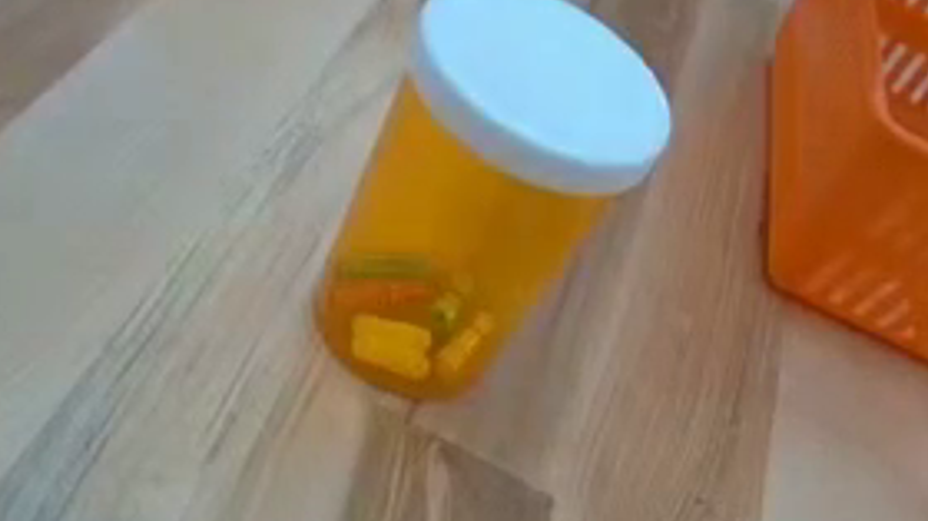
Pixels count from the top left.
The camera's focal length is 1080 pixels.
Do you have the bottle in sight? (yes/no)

yes

